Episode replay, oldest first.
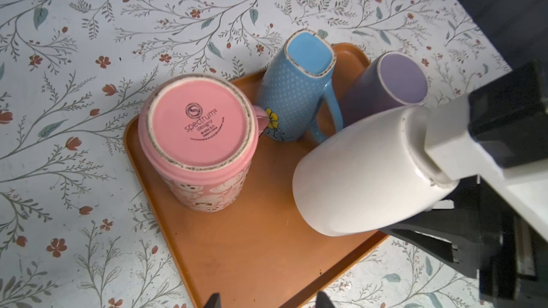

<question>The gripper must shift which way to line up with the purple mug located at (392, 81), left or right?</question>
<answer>Right</answer>
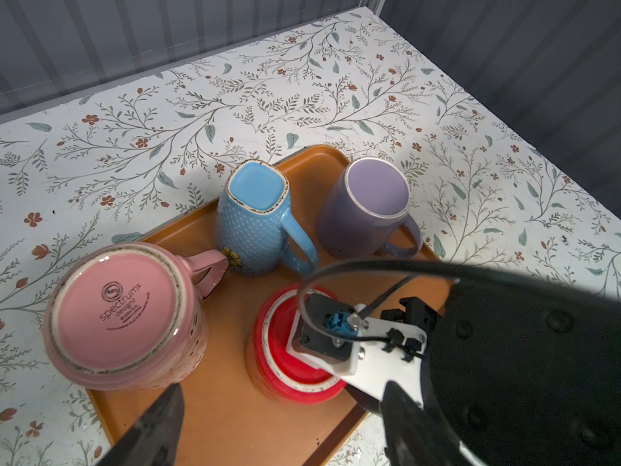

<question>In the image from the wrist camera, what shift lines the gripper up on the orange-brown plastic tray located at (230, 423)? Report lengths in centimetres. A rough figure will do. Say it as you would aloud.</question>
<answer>Left: five centimetres and down: sixteen centimetres</answer>
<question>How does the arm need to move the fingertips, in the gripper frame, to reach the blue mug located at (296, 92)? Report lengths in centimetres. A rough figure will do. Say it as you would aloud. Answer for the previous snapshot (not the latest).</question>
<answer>Right: three centimetres, up: six centimetres and forward: eighteen centimetres</answer>
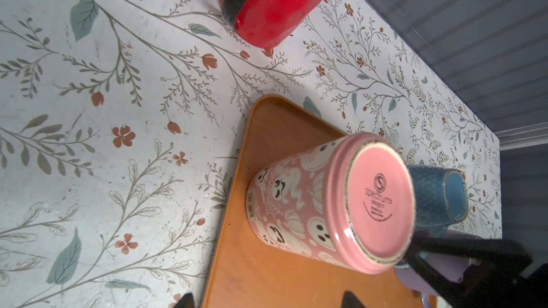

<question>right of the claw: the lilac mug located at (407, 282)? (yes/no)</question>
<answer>Yes</answer>
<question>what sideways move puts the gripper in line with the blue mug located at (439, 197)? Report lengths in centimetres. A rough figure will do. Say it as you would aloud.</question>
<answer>Right: seventeen centimetres</answer>
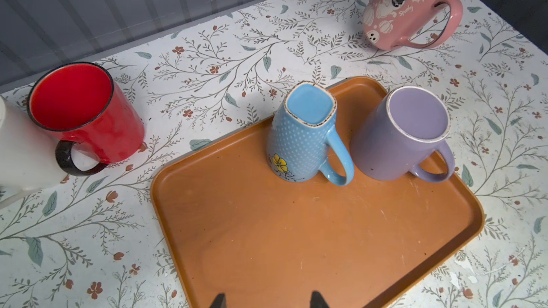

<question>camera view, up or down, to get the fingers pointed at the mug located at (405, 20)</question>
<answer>Up</answer>
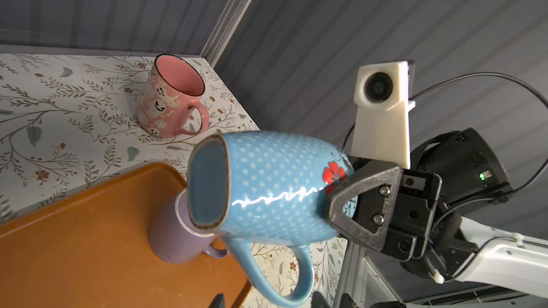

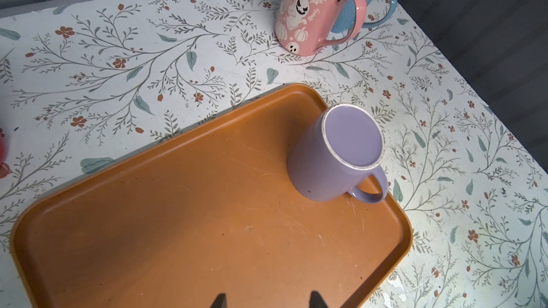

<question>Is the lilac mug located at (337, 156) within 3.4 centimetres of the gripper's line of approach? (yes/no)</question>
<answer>No</answer>
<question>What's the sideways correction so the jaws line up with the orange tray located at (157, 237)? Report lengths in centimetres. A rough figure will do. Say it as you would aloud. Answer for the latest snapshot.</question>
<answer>Left: eleven centimetres</answer>
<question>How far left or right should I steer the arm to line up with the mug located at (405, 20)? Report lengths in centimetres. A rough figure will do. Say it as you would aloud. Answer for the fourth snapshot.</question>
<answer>Right: twenty centimetres</answer>
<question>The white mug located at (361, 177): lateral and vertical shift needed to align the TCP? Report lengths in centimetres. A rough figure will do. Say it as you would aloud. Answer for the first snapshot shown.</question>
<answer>Right: six centimetres and up: three centimetres</answer>
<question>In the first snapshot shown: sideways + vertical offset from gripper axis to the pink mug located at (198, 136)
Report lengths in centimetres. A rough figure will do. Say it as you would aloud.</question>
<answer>Left: five centimetres and up: four centimetres</answer>
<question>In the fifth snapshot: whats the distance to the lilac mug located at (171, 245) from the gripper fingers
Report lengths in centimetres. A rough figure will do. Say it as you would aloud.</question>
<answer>Twenty-five centimetres</answer>
